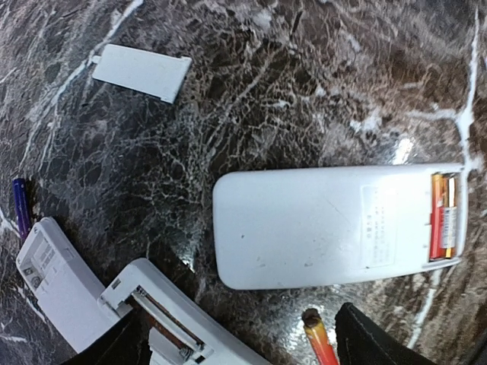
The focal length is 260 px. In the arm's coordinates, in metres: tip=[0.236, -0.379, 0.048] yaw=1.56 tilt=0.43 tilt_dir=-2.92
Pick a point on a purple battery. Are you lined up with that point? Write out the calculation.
Purple battery: pixel (19, 182)
Where the gripper would land: (250, 287)
Gap right in the picture ≈ -0.159 m
Gap up in the picture ≈ 0.057 m
Picture right, in the arm's axes = (cos(yaw), sin(yaw)) = (cos(1.56), sin(1.56)) = (0.011, 1.000)
Picture up, in the arm's axes = (-sin(yaw), cos(yaw)) = (-1.000, 0.011)
Move = gap right × picture right + gap up × picture up = -0.159 × (0.011, 1.000) + 0.057 × (-1.000, 0.011) = (-0.059, -0.158) m
New position = tip + move = (0.236, -0.379) + (-0.059, -0.158) = (0.177, -0.537) m
Distance to move = √((-0.059)² + (-0.158)²) = 0.169 m
Lined up (within 0.02 m)? 0.169 ≥ 0.02, so no
